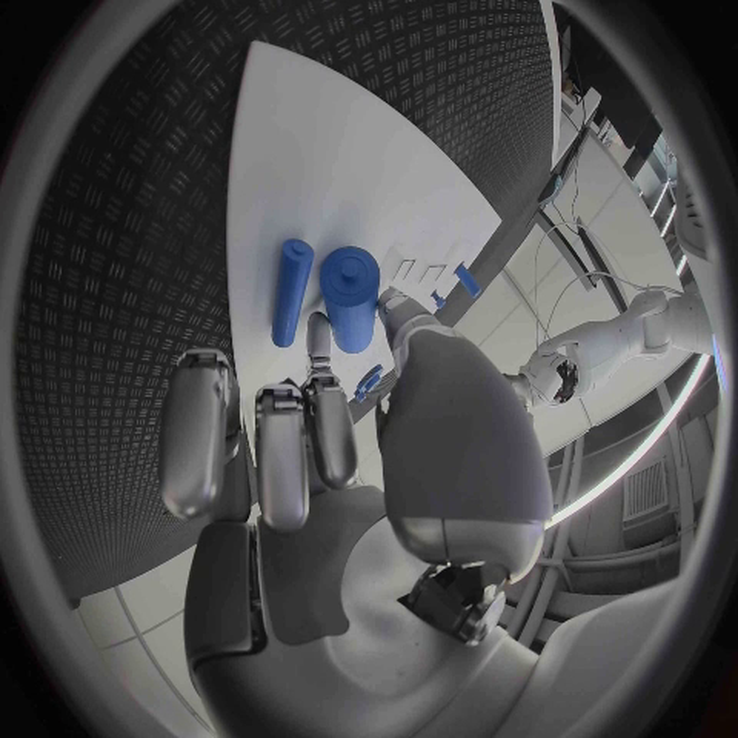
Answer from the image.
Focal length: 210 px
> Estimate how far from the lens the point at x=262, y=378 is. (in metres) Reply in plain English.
From where the picture was taken, the point at x=262, y=378 is about 0.146 meters away.
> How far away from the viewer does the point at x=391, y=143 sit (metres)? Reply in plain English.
The depth at the point at x=391, y=143 is 0.077 meters.
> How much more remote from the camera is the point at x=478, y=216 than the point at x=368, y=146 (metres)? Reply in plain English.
The depth of the point at x=478, y=216 minus the depth of the point at x=368, y=146 comes out to 0.127 meters.
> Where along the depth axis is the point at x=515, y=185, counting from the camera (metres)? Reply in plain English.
Along the camera's viewing axis, the point at x=515, y=185 is 0.210 meters out.
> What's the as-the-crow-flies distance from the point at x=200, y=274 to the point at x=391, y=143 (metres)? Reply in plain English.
The distance of the point at x=200, y=274 from the point at x=391, y=143 is about 0.100 meters.
